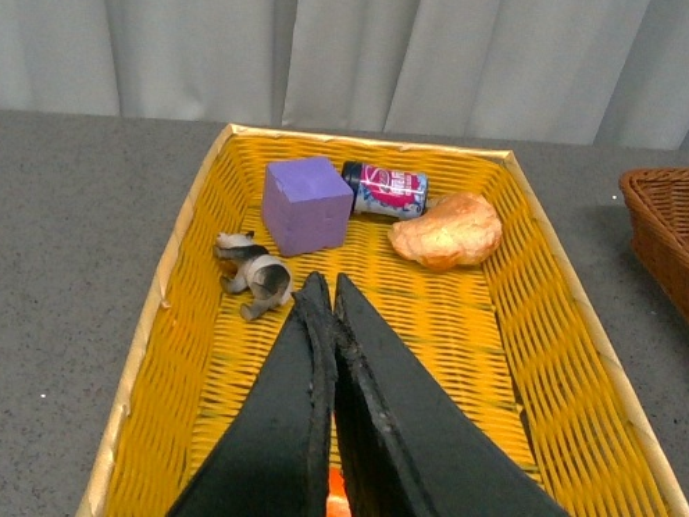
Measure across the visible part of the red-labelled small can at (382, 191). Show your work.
Actual size ≈ 4.1 cm
Edge pixels: (380, 213), (386, 169)
Size in the image = √((386 - 380)² + (213 - 169)²) = 44 px
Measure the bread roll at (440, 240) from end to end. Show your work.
Actual size ≈ 8.4 cm
Edge pixels: (409, 258), (495, 211)
Size in the image = √((495 - 409)² + (258 - 211)²) = 98 px
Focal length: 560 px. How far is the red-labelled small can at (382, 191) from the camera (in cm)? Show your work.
Depth = focal length × actual size / size in the image = 560 × 4.1 / 44 = 52.2 cm
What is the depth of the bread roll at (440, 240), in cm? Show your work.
Depth = focal length × actual size / size in the image = 560 × 8.4 / 98 = 48.0 cm
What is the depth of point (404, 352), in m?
0.08
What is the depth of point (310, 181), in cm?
46.2
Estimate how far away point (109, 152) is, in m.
0.61
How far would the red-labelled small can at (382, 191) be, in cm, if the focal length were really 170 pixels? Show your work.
Depth = focal length × actual size / size in the image = 170 × 4.1 / 44 = 15.8 cm
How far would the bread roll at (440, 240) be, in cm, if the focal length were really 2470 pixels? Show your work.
Depth = focal length × actual size / size in the image = 2470 × 8.4 / 98 = 211.7 cm
